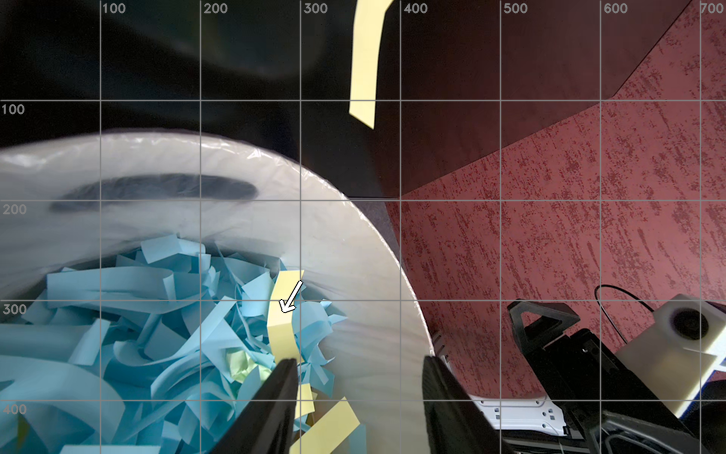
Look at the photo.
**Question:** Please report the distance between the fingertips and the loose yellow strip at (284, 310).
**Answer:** 11.2 cm

